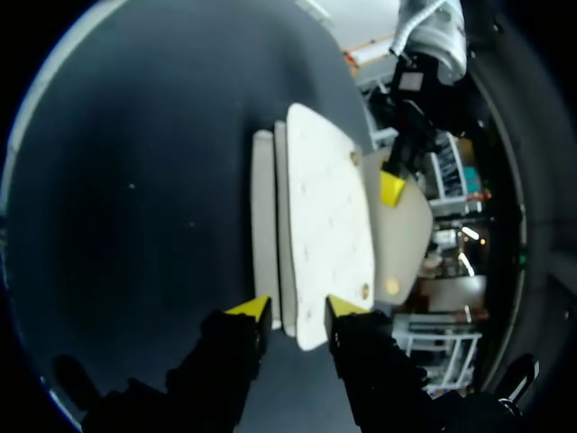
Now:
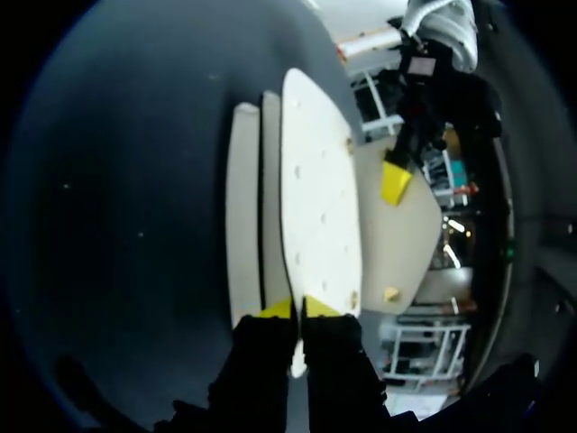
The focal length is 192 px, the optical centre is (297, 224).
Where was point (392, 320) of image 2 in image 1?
[404, 328]
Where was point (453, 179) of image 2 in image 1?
[466, 186]
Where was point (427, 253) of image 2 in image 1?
[414, 252]
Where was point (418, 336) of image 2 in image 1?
[429, 345]
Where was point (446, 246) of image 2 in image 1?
[461, 254]
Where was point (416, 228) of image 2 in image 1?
[405, 230]
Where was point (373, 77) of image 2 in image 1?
[386, 84]
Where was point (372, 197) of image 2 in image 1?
[369, 204]
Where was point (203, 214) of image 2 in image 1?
[231, 216]
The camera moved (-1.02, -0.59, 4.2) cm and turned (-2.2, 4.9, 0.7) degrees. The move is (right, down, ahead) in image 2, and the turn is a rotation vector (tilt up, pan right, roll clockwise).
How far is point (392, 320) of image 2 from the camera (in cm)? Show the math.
In image 1: (404, 328)
Lens distortion: too large to triangulate
Estimated depth: about 266.6 cm
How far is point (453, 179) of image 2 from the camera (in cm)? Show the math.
In image 1: (466, 186)
Lens distortion: too large to triangulate
Estimated depth: about 189.0 cm
